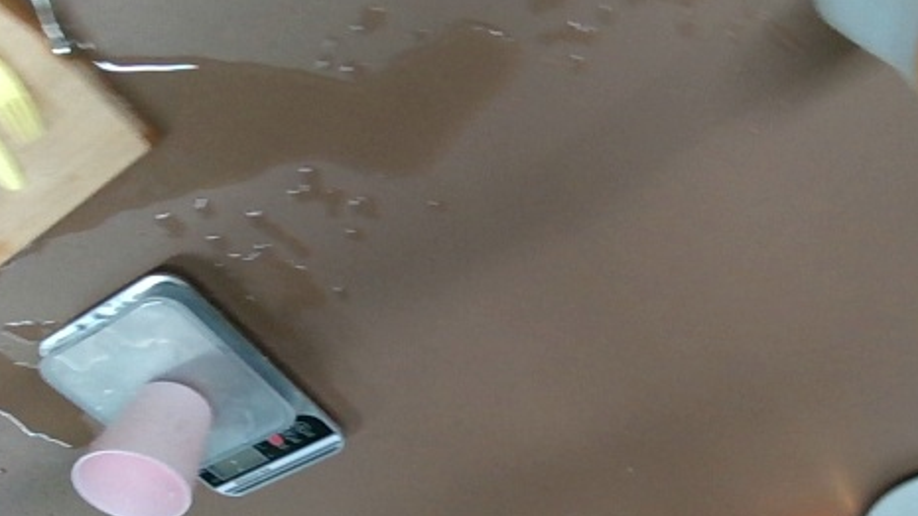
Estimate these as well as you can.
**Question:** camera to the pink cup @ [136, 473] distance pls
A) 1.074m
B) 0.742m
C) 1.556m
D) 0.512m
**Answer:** D)

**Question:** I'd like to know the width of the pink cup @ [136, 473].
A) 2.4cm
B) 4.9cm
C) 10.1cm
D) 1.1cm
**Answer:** C)

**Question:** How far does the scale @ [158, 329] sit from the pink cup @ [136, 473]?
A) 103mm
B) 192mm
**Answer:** A)

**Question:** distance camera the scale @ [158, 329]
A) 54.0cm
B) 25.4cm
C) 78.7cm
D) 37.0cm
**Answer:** A)

